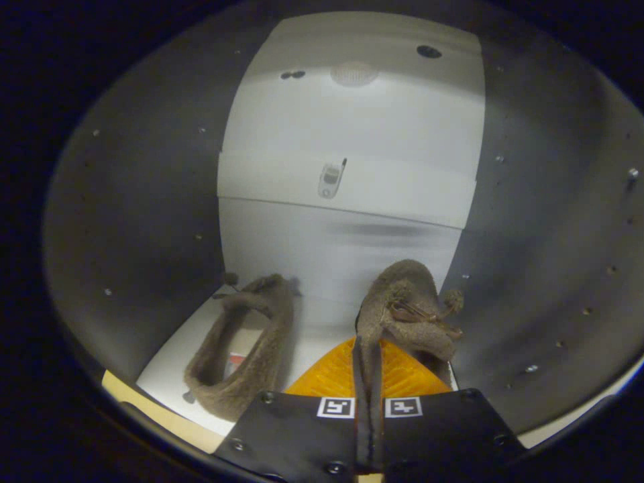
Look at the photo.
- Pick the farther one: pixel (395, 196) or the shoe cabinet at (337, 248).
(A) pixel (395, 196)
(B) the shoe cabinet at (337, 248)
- B
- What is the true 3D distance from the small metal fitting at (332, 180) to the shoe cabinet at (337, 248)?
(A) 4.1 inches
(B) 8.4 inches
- A
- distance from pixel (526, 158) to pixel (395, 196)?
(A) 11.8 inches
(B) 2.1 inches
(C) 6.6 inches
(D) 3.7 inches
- C
